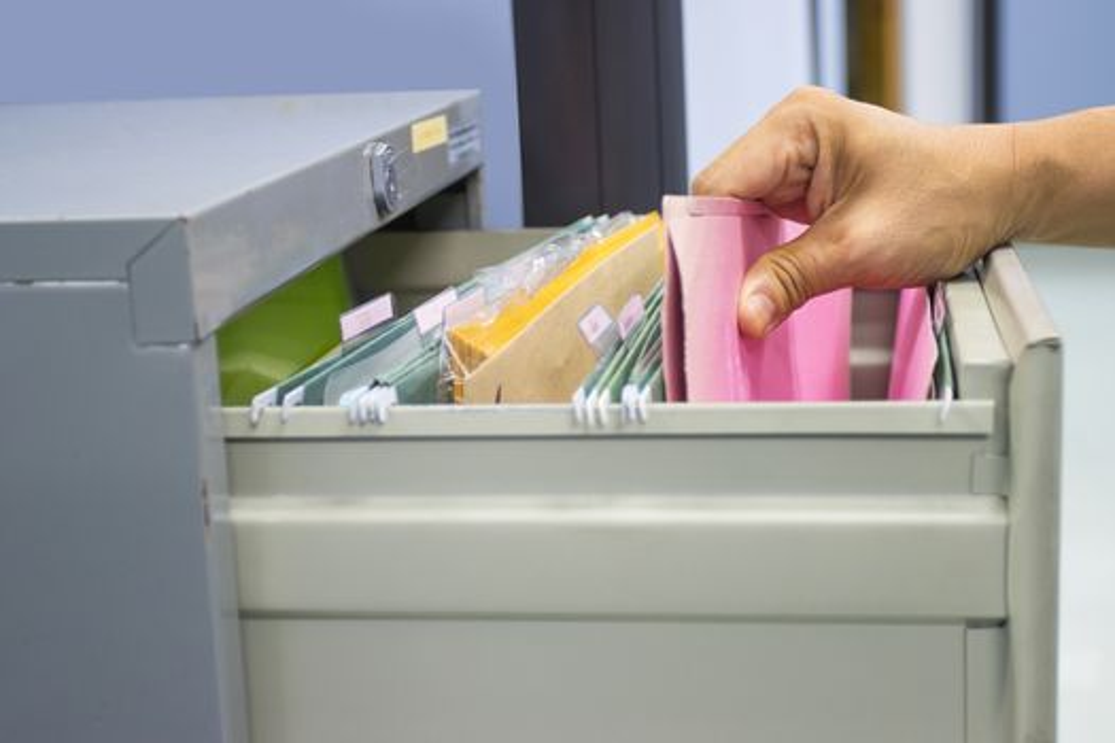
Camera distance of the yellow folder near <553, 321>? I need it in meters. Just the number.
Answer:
1.3
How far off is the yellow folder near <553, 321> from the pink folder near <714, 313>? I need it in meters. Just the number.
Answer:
0.1
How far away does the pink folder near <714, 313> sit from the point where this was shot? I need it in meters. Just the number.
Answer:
1.3
